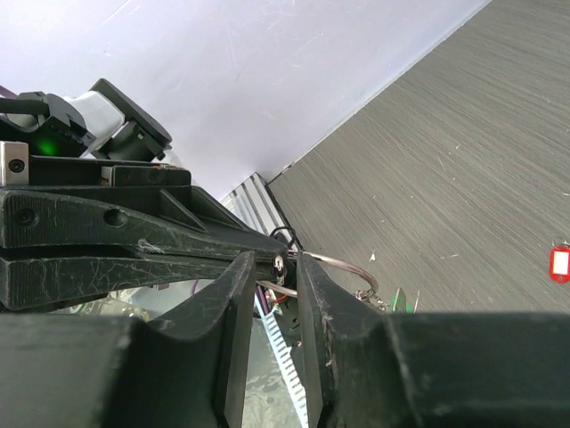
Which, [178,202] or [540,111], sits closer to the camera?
[178,202]

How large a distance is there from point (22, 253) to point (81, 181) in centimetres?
5.2

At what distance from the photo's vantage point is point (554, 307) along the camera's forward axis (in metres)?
0.43

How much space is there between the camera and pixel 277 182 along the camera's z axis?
2.720 ft

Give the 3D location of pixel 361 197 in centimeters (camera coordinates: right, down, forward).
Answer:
(15.6, -3.9, 67.4)

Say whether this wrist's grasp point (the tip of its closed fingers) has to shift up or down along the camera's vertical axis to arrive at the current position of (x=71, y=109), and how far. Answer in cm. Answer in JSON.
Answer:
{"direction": "up", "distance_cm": 10.8}

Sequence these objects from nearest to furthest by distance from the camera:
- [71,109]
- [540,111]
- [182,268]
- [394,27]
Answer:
[182,268], [71,109], [540,111], [394,27]

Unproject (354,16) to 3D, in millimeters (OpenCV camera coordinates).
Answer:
(151, -413, 711)

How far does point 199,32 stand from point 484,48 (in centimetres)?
55.0

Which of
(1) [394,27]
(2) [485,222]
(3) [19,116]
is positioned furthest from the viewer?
(1) [394,27]

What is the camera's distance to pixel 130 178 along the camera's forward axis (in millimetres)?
185

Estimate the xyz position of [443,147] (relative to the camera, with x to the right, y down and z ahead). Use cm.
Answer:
(29.4, -12.6, 62.5)

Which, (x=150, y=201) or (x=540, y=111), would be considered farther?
(x=540, y=111)

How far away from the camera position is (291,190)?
0.79 meters

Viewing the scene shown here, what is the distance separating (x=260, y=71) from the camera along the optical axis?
0.72 m

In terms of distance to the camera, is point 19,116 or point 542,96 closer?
point 19,116

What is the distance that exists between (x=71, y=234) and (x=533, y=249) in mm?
545

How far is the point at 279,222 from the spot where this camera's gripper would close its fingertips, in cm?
60.8

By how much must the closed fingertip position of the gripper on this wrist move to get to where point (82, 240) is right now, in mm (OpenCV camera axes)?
(-84, -8, 1)

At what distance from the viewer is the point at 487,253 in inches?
19.78

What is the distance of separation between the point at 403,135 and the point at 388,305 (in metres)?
0.34

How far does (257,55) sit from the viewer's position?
2.298 ft

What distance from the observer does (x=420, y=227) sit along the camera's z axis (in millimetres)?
578

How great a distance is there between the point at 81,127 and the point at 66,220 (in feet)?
0.55

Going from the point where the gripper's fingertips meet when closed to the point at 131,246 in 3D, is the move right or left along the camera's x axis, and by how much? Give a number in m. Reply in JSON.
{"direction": "left", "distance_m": 0.066}

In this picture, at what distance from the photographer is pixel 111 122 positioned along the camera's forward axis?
0.44 metres

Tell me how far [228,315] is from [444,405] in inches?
2.38
